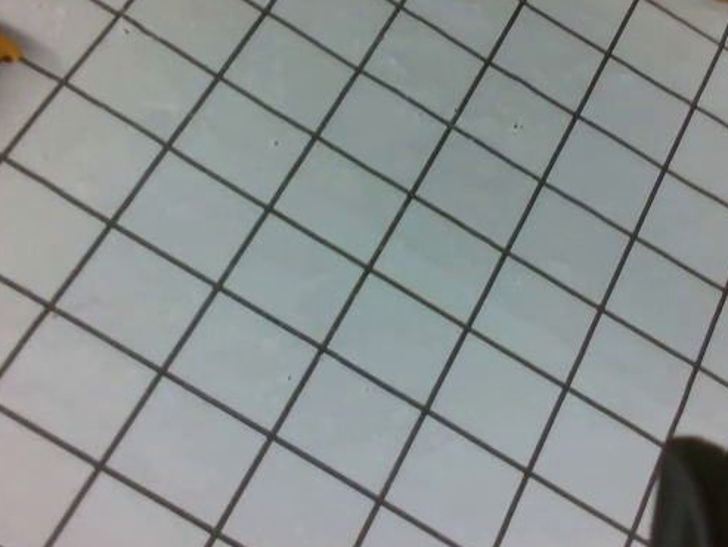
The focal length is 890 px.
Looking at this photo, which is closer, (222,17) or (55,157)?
(55,157)

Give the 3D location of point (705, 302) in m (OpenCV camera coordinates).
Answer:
(0.150, 0.013, 0.396)

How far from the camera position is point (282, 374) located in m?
0.345

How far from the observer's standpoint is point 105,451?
323 mm

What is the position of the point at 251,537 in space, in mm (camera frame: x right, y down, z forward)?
(-40, 95, 326)

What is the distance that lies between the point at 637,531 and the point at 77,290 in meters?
0.237

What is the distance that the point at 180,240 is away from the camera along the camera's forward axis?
13.82 inches

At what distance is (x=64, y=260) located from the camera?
0.339m

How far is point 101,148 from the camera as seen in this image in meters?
0.354

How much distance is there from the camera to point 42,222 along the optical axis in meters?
0.341

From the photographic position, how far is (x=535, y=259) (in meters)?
0.383

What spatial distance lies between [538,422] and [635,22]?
0.203 meters

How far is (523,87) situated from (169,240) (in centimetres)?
17.5

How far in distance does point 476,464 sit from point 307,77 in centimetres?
17.6

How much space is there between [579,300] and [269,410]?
14.1cm

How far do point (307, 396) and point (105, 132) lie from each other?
0.433 feet

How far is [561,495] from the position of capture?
14.03 inches

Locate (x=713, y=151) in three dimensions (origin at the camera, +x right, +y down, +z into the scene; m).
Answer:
(0.164, -0.057, 0.421)

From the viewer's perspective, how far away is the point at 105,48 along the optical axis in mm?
367

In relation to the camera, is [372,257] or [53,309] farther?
[372,257]
